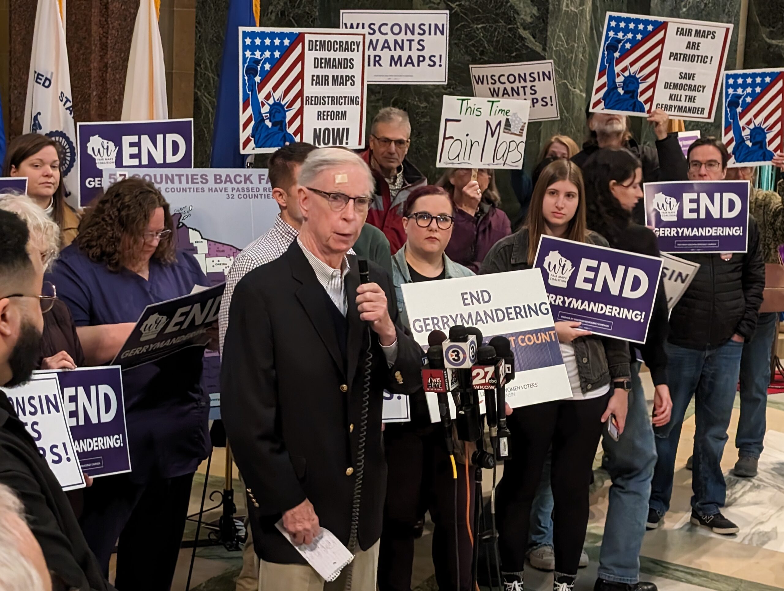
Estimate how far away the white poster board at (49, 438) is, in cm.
315.6
